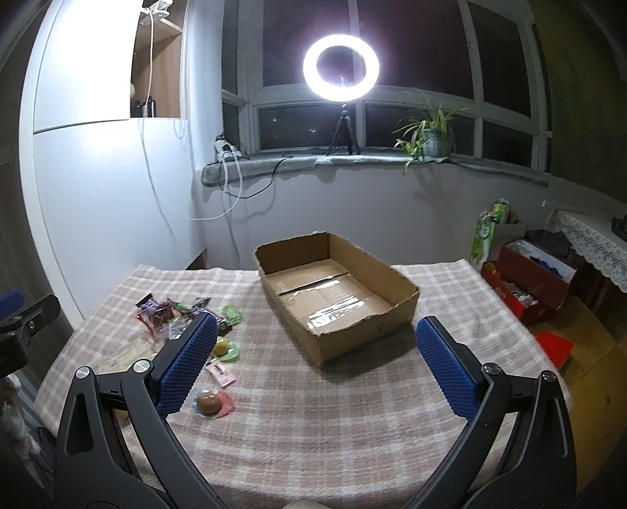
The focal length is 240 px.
Report the point-to-point distance between the checked tablecloth at column 353, row 423 and the cardboard box at column 337, row 292.
23.4 centimeters.
How far away from the viewer does the cardboard box at column 337, row 292 sit?
40.4 centimeters.
Where along the depth axis is the checked tablecloth at column 353, row 423, counting from the camera?
19.2 centimeters.
farther from camera: point column 472, row 241 or point column 304, row 123?
Point column 304, row 123.
